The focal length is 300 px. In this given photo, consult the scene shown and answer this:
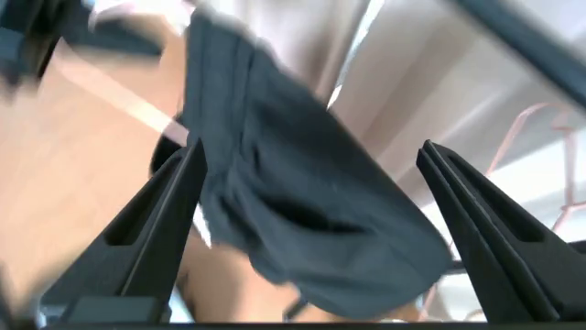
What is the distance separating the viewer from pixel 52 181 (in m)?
1.23

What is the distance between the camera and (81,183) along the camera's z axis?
4.118 feet

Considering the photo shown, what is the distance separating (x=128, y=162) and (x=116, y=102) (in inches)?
13.39

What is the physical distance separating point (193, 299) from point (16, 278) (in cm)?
63.4

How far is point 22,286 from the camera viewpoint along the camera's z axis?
3.489 feet

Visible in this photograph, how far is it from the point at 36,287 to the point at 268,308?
866mm

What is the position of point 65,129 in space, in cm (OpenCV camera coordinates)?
(-101.9, -16.7, 133.0)

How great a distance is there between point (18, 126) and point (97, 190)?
464 mm

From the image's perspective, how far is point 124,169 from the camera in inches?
52.00

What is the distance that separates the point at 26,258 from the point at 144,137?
2.118ft

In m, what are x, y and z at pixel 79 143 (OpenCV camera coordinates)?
(-0.950, -0.104, 1.322)

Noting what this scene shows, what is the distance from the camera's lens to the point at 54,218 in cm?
117.7

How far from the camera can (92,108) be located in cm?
140.6

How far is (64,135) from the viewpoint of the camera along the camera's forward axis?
4.327ft

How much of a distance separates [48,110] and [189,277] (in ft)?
3.34

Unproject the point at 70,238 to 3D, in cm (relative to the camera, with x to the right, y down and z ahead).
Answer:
(-87.3, 28.8, 116.4)

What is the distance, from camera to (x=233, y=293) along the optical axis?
3.924 feet

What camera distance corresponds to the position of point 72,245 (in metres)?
1.16
